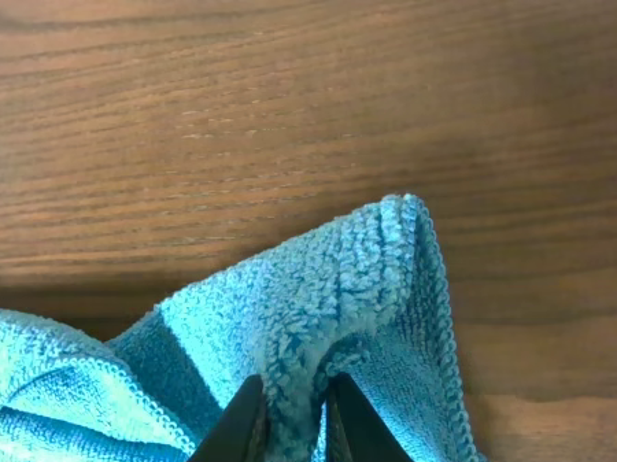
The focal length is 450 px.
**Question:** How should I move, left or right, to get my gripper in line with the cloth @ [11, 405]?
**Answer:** left

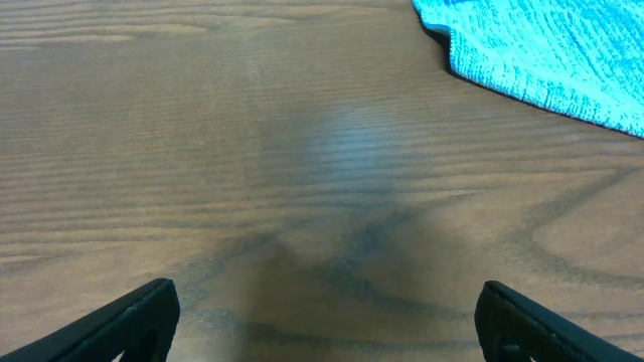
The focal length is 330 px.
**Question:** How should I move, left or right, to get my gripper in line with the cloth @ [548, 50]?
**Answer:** right

